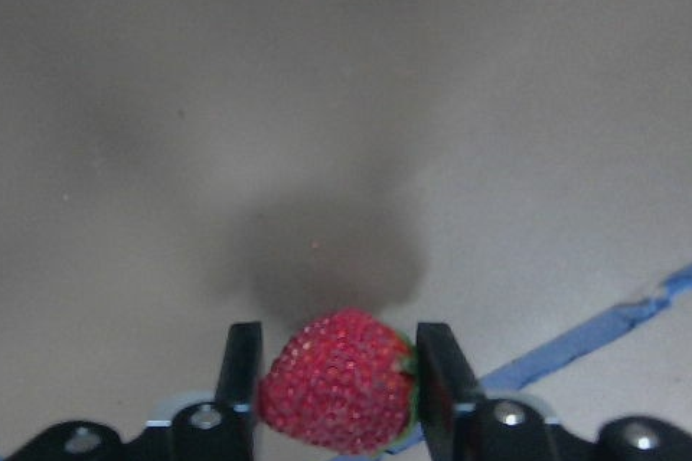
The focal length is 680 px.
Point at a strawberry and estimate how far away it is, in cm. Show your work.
Location: (339, 388)
Edge pixels: (281, 351), (414, 417)
Size in pixels = √((414 - 281)² + (417 - 351)²) = 148 px
Real size ≈ 3.1 cm
Distance = focal length · real size / size in pixels = 680 · 3.1 / 148 = 14.2 cm
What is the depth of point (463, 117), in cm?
13.2
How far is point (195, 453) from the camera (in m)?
0.10
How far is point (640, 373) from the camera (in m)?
0.17
